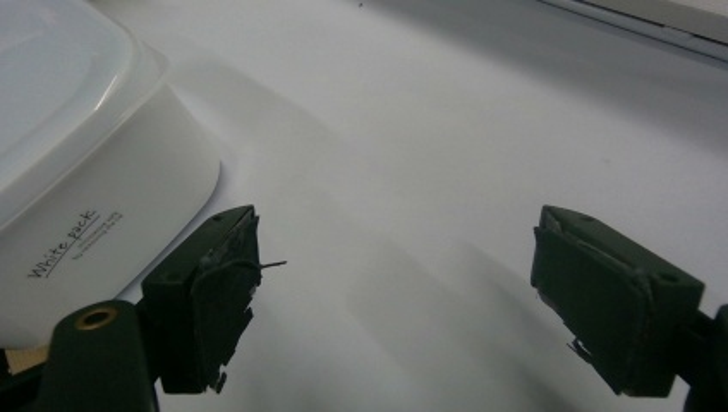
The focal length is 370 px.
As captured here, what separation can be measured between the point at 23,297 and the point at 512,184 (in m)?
0.16

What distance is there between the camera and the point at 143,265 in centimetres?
13.9

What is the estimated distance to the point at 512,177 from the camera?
0.14m

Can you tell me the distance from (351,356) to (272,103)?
0.12 metres

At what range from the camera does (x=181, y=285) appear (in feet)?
0.20

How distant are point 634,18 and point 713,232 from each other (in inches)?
3.76

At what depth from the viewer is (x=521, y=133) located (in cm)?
14.8

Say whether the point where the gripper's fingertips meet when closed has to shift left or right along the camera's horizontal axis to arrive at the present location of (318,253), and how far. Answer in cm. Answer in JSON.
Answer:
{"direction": "left", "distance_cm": 2.6}

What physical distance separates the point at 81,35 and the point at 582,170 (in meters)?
0.17

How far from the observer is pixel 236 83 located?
19.5 cm

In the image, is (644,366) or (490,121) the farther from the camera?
(490,121)

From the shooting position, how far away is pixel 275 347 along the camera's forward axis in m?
0.13

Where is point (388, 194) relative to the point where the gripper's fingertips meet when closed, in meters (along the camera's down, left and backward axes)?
(-0.011, -0.001, -0.034)

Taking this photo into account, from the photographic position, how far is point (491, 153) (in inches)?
5.75

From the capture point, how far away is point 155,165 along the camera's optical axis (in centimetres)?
12.1

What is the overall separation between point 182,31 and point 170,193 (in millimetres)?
146

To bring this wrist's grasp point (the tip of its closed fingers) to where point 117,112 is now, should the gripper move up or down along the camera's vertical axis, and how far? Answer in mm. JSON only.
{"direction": "up", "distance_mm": 32}

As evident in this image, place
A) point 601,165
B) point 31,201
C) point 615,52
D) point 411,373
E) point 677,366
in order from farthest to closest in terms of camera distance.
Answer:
point 615,52 > point 601,165 > point 411,373 > point 31,201 > point 677,366

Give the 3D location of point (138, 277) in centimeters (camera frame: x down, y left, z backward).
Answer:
(2.7, 8.6, -14.2)

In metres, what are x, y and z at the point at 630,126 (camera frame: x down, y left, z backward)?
(-0.030, -0.101, -0.140)

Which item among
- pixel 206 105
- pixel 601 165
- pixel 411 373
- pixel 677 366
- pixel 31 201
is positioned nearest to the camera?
pixel 677 366

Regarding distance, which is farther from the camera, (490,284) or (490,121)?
(490,121)

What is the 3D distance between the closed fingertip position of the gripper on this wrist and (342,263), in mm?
32

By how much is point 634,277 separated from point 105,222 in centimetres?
13.6

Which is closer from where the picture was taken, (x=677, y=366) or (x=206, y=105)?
(x=677, y=366)

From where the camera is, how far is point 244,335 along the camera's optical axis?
13.0 cm

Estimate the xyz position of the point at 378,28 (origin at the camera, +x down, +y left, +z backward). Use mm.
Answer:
(-93, -8, -195)
